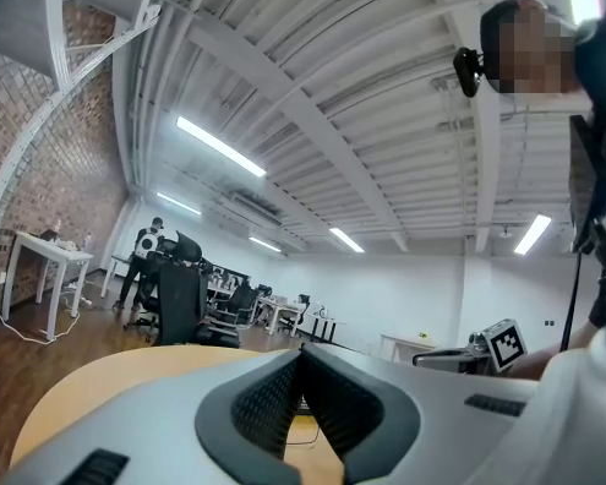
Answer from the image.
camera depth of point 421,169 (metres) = 2.14
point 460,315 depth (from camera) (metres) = 2.59
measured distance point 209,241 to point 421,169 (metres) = 4.80
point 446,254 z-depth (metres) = 3.30
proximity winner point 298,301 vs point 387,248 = point 387,248
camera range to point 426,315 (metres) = 3.12
